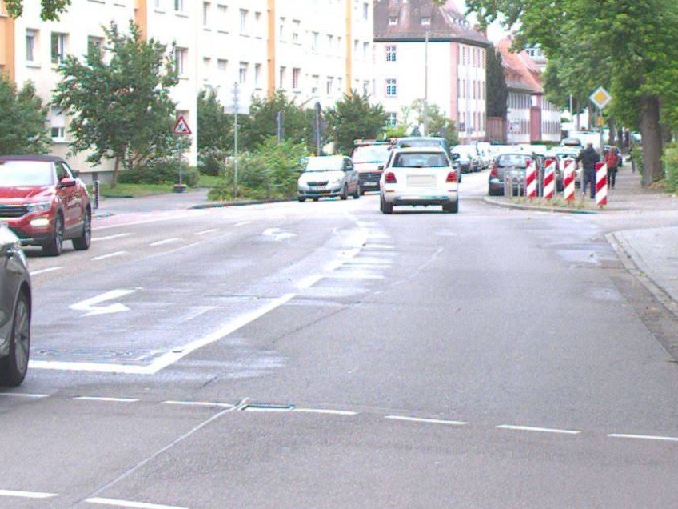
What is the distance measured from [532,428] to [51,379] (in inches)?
135

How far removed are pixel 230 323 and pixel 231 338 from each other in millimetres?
2588

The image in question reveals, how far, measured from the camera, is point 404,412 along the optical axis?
17359 millimetres

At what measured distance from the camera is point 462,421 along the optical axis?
16794 mm

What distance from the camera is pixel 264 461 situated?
46.6 ft

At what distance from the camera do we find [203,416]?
16.6 meters

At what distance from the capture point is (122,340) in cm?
2341

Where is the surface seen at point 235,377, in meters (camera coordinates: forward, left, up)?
(19.80, 0.75, -0.88)

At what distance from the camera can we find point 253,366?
20.8 meters

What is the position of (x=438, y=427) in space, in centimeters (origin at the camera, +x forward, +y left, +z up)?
(1636, -59, -102)

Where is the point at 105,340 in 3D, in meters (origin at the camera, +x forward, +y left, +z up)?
(23.32, 1.99, -0.72)

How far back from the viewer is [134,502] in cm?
1234

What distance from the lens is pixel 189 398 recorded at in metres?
17.9

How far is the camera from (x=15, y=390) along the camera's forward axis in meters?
18.0
